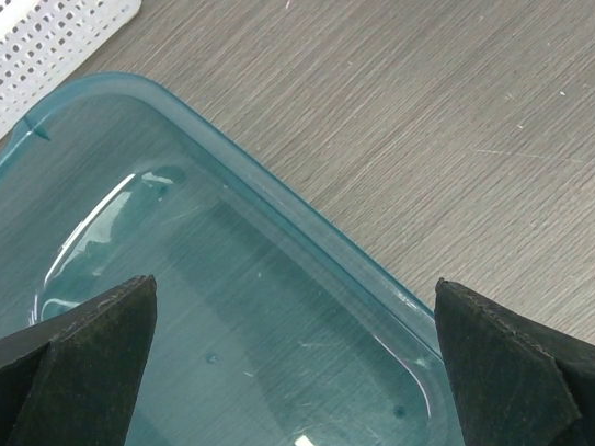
> What's the spatial distance between the spot at pixel (534, 439) and the teal tub at (201, 295)? I need it in cm. Return JSON.
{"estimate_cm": 28.6}
> Could you figure out which of the spot at pixel (3, 397) and the spot at pixel (118, 15) is farther away? Return JSON.
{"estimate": "spot at pixel (118, 15)"}
> Depth reading at the teal tub at (201, 295)? I need it in cm. Return JSON.
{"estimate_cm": 34.7}
> Looking at this photo, is the spot at pixel (146, 311) or the spot at pixel (219, 119) farther from where the picture was taken? Return JSON.
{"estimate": "spot at pixel (219, 119)"}
> Guess how far the spot at pixel (136, 358) is from the lens. I need it in cm. Return JSON.
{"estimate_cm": 13.1}
